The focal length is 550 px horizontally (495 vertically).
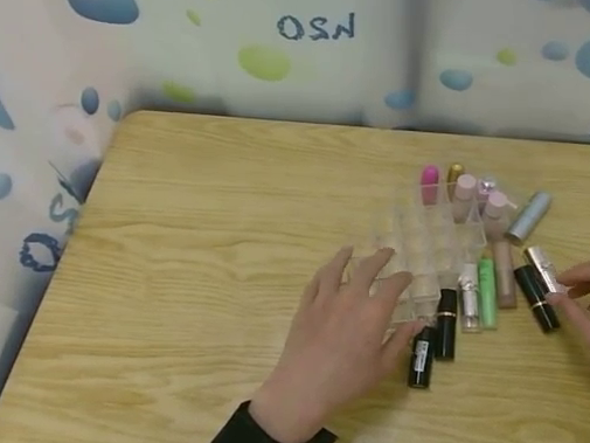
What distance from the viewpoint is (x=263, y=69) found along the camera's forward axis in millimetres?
643

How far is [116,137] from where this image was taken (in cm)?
73.0

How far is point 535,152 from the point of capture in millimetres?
636

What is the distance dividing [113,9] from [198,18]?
0.296ft

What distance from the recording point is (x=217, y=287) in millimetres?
612

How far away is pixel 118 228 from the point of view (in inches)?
26.32

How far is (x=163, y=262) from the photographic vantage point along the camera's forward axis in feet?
2.093

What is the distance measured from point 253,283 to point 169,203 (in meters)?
0.150

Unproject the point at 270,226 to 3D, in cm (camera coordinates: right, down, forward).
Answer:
(-2.5, 0.6, 64.5)

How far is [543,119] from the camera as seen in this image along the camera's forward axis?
24.55 inches

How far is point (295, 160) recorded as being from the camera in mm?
677

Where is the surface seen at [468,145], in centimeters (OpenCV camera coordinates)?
(21.3, -10.5, 66.3)

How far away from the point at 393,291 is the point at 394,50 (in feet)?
0.973

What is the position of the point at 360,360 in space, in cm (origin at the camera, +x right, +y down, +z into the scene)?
(4.9, 11.6, 41.2)

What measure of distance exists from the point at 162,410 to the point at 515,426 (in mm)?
328

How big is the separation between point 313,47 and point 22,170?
309 millimetres

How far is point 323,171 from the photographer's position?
666mm
